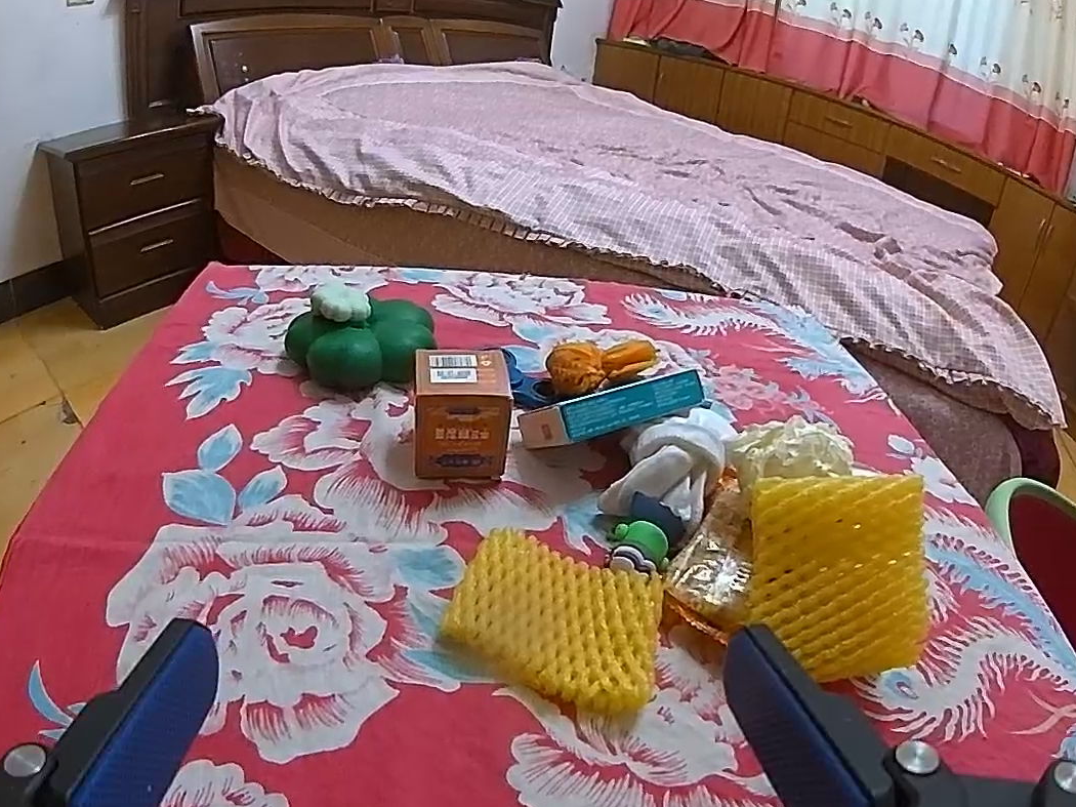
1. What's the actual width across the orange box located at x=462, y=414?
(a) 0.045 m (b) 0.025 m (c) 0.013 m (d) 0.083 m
(a)
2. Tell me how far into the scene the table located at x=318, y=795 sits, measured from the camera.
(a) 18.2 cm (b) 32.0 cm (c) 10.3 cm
(a)
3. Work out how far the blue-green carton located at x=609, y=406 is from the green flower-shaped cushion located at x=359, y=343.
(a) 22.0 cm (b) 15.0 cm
(b)
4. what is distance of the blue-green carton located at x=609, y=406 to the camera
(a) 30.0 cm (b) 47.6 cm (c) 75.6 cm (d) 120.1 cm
(a)
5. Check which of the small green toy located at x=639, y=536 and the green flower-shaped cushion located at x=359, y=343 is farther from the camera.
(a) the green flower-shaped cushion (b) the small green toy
(a)
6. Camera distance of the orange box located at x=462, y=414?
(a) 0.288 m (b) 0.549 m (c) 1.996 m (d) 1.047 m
(a)
